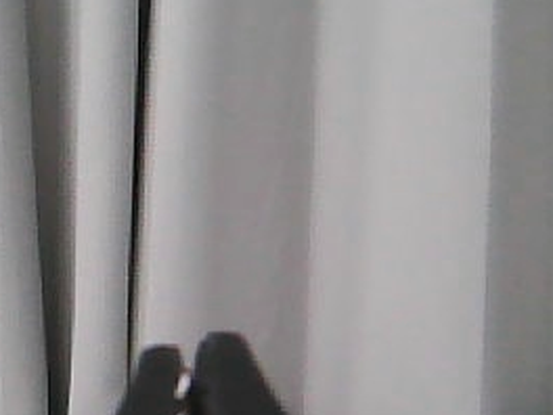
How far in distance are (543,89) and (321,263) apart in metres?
0.189

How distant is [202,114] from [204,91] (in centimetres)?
1.5

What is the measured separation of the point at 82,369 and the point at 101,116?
17.1 centimetres

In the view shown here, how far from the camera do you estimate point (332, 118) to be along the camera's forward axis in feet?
2.311

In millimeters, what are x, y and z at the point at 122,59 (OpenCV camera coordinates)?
(-100, -96, 661)

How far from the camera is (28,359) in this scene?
0.691 metres

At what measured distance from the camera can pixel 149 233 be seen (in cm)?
68.2

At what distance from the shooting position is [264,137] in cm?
69.9

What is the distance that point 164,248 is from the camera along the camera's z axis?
68.0 centimetres

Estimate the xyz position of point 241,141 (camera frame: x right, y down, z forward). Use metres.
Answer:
(-0.023, -0.044, 0.691)

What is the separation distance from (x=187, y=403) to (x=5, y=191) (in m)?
0.594

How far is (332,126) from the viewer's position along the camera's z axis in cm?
70.5

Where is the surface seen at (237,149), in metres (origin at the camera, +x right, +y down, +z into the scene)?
(-0.026, -0.039, 0.691)

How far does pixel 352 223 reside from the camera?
28.03 inches

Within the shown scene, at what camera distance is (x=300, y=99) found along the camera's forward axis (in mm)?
707

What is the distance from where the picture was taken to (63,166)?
690mm

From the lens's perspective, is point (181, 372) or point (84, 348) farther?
point (84, 348)

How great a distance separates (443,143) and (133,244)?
21.5cm

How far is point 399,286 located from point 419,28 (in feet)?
0.566
